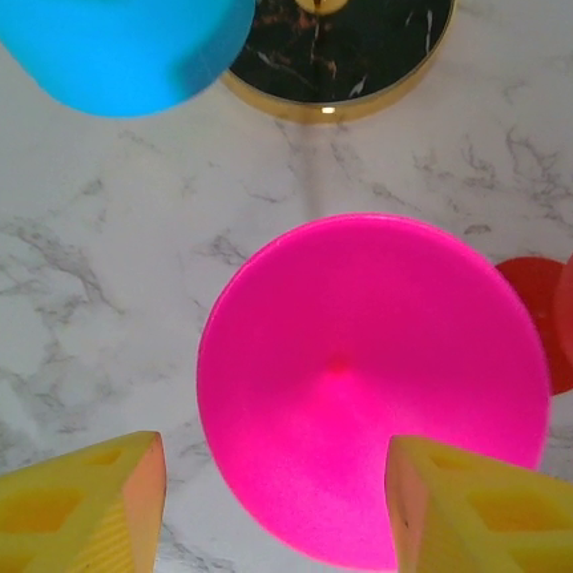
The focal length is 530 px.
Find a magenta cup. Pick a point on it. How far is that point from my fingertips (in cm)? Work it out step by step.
Where the fingertips would meet: pixel (275, 460), depth ≈ 9.3 cm
Magenta cup: pixel (366, 330), depth ≈ 14.2 cm
Ahead = object depth - fingertip depth = 14.2 - 9.3 = 4.9 cm
Right of the fingertips ≈ 2.5 cm
Down from the fingertips ≈ -1.6 cm
Straight-line distance = √(ahead² + right² + down²) = √(4.9² + 2.5² + (-1.6)²) = 5.7 cm
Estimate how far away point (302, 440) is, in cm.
13.8
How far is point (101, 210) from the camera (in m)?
0.311
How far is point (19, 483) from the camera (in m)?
0.072
